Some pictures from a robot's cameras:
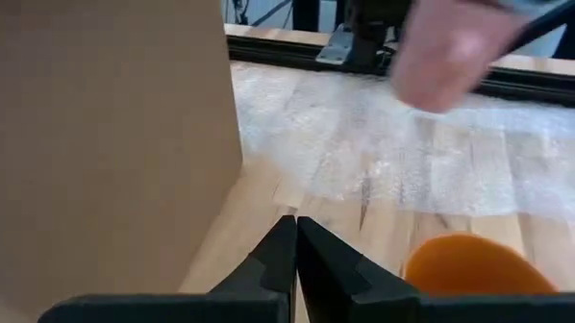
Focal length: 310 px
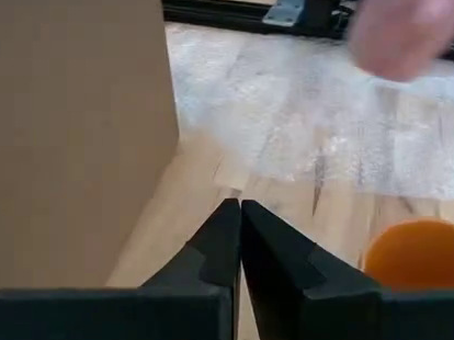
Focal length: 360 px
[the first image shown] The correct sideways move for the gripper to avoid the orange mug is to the left.
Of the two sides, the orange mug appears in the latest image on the right.
